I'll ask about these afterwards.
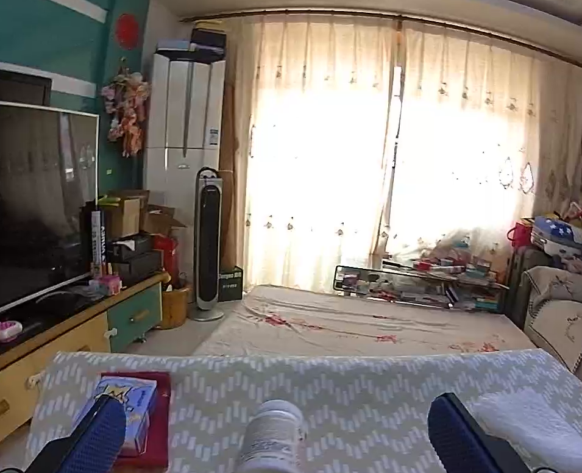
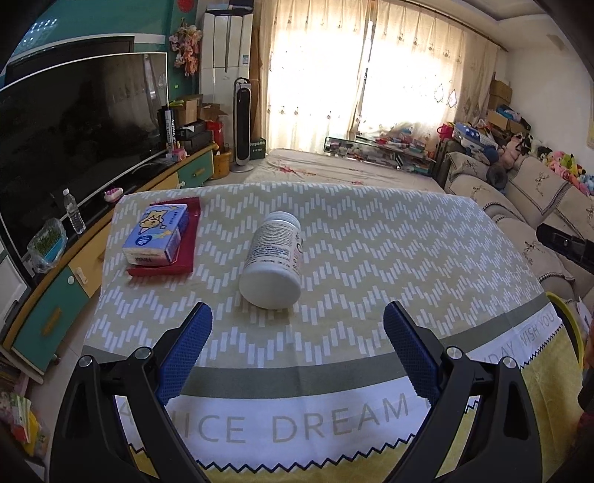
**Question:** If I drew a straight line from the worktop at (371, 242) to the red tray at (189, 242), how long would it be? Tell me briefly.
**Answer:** I get 0.21 meters.

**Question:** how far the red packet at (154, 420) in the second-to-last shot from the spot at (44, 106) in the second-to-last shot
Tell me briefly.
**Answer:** Close to 1.76 meters.

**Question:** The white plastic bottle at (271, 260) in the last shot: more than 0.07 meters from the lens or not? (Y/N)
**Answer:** Y

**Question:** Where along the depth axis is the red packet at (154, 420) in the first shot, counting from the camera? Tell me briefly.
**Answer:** Roughly 0.27 meters from the viewpoint.

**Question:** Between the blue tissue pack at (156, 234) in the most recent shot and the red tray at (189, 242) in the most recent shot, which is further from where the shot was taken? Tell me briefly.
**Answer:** The red tray is more distant.

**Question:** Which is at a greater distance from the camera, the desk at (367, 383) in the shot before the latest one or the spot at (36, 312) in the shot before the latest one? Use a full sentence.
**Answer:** I'd go with the spot at (36, 312) in the shot before the latest one.

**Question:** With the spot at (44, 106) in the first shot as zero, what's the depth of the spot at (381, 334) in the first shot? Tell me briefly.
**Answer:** About 0.43 meters further away.

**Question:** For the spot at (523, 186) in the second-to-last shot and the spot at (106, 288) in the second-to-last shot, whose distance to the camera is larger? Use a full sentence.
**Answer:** The spot at (523, 186) in the second-to-last shot, it's more distant.

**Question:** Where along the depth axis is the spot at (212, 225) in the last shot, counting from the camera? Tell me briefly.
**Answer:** It's 0.26 meters away.

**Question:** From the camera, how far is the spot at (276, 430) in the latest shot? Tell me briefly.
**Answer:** Around 0.11 meters.

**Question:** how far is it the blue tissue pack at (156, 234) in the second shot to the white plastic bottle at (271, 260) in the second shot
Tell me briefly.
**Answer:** That's roughly 0.12 meters.

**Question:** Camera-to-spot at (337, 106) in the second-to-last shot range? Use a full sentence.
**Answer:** The camera is 2.70 meters from the spot at (337, 106) in the second-to-last shot.

